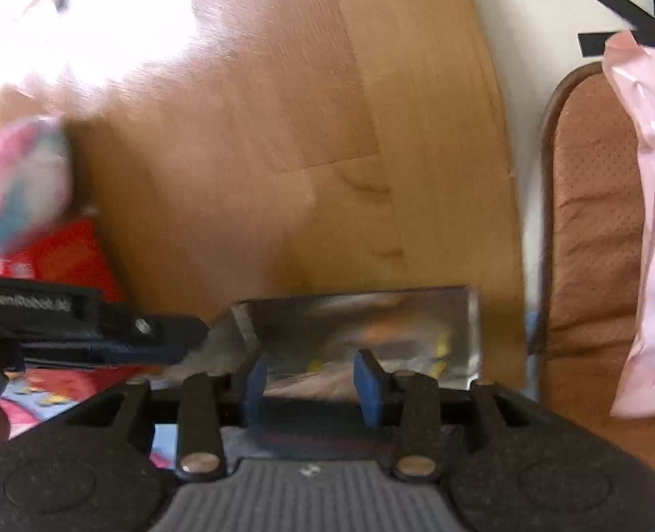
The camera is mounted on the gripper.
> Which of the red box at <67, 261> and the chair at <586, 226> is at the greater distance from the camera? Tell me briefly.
That's the red box.
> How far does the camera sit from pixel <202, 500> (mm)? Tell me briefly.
I'd say 46 mm.
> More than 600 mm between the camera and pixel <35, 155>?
No
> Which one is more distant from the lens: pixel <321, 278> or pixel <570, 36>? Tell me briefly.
Pixel <321, 278>.
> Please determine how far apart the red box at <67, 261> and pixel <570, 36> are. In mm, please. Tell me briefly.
I get 489 mm.
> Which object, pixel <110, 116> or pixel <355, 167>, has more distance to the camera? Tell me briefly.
Pixel <110, 116> lies farther out.
